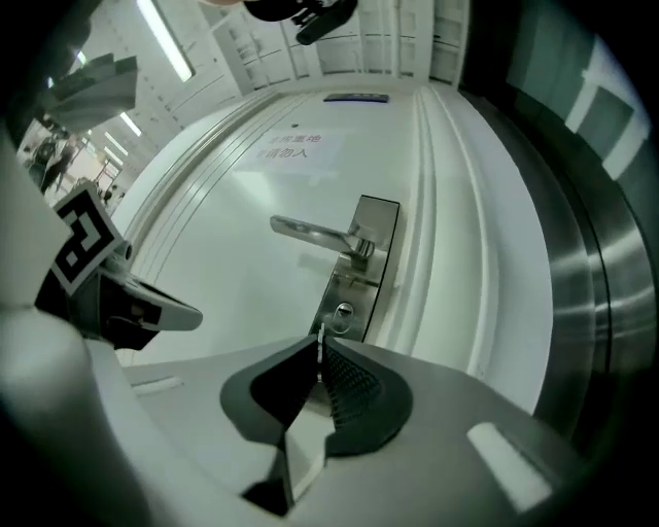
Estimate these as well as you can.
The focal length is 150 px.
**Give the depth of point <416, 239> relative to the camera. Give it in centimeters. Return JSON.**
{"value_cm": 18.9}

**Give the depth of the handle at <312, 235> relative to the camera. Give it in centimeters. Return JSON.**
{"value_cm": 17.4}

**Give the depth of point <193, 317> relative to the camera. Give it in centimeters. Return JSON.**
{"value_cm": 14.2}

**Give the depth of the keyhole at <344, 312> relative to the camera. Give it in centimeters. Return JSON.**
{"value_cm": 18.6}

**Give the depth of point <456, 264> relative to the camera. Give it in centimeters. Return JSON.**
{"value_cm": 15.2}

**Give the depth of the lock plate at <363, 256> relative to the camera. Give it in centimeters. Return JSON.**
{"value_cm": 16.4}

